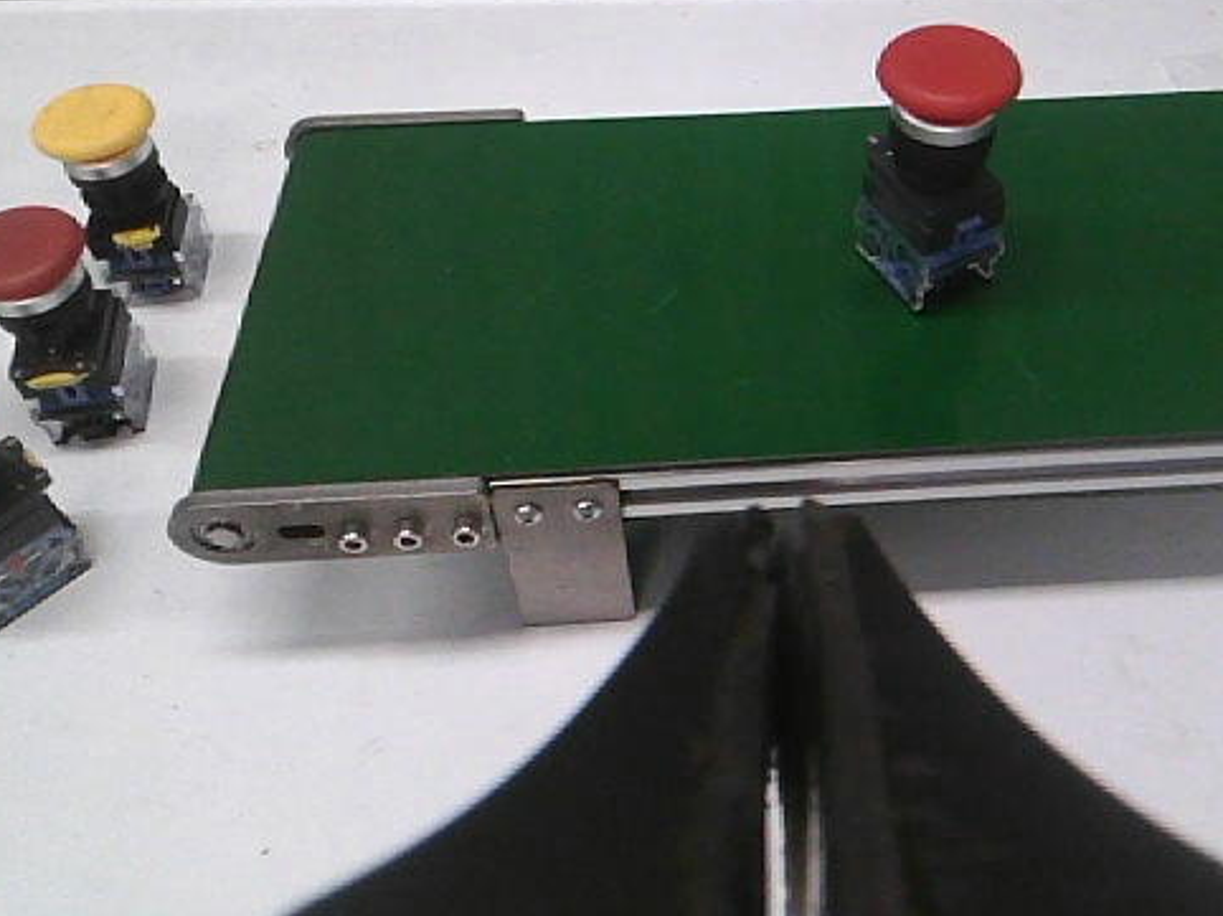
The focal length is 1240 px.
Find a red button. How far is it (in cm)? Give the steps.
Position in the image: (945, 72)
Endpoints: (879, 76), (1021, 76)
Span in the image = 1021 - 879 = 142 px
Actual span ~ 3.6 cm
Distance = focal length * actual span / span in the image = 1240 * 3.6 / 142 = 31.4 cm
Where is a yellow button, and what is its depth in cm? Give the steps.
Position in the image: (100, 123)
Endpoints: (34, 123), (150, 123)
Span in the image = 150 - 34 = 116 px
Actual span ~ 3.7 cm
Distance = focal length * actual span / span in the image = 1240 * 3.7 / 116 = 39.6 cm
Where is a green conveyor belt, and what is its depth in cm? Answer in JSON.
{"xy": [539, 295], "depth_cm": 36.9}
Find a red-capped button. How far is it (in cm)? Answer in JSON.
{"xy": [26, 249], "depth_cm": 37.1}
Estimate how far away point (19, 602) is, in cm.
36.9
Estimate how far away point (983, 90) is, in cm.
31.3
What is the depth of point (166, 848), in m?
0.33
